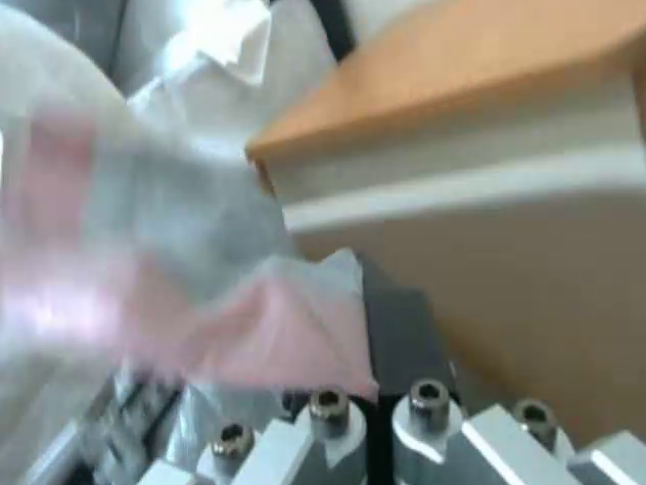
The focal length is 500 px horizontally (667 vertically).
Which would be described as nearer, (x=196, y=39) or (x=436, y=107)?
(x=436, y=107)

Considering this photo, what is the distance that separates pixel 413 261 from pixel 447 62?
0.14 m

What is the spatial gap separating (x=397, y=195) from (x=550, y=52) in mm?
165

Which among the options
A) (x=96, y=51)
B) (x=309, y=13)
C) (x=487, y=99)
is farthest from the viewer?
(x=309, y=13)

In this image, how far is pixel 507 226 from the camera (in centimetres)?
38.6

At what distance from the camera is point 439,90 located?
360 millimetres

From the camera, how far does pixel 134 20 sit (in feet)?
2.21

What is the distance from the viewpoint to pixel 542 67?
297mm

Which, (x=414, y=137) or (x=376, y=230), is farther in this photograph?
(x=376, y=230)

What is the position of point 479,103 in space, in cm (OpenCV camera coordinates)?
(10.4, -6.9, 33.0)

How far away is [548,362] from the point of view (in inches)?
16.63

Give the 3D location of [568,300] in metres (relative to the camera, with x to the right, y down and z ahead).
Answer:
(0.189, 0.033, 0.382)

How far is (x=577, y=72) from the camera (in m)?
0.28

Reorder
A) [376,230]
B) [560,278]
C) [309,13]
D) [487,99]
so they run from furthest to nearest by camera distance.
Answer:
[309,13] > [376,230] > [560,278] > [487,99]

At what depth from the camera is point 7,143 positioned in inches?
13.05

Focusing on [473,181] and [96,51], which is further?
[96,51]

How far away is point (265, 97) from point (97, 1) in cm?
22.8

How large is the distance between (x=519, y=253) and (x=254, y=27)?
40.2cm

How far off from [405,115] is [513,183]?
0.09m

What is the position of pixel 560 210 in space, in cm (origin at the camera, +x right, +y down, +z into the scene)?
(16.9, -1.7, 35.3)

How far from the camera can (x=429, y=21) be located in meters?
0.57

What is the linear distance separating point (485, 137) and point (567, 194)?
0.209ft

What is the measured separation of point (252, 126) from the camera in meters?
0.63
